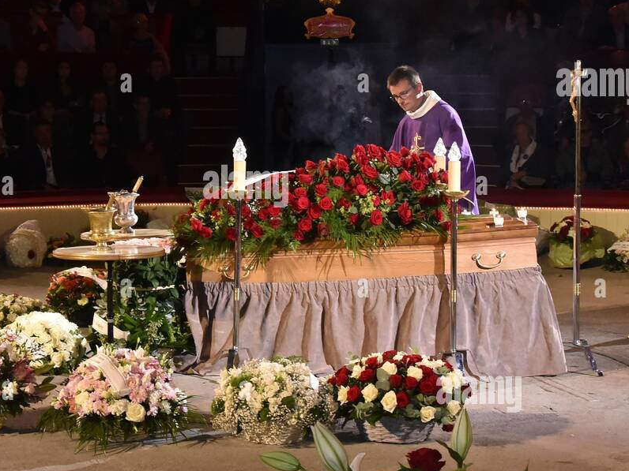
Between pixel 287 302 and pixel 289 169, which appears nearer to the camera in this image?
pixel 287 302

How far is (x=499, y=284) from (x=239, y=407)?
7.08 feet

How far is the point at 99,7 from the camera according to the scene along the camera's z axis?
14418mm

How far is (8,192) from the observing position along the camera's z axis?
41.9 feet

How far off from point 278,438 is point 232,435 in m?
0.29

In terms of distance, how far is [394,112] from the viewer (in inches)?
551

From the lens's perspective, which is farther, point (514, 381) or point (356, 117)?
point (356, 117)

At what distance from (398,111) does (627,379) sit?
7.34 metres

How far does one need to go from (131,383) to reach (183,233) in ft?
5.86

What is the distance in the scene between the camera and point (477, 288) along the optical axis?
7105 millimetres

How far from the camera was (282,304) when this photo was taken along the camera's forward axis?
6.97 m

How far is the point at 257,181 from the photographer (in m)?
7.18

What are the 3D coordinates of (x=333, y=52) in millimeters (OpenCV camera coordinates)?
(218, -2076, 13632)

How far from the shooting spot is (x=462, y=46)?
1449cm

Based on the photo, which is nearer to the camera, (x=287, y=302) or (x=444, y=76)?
(x=287, y=302)

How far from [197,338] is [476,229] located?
176 cm

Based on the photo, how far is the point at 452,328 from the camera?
261 inches

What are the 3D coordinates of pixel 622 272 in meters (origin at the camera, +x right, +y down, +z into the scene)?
(2.84, 0.34, 11.31)

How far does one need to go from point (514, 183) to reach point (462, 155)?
17.5 ft

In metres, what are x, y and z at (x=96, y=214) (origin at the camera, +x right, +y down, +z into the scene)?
(-1.16, -0.11, 6.36)

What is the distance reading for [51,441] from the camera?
563cm
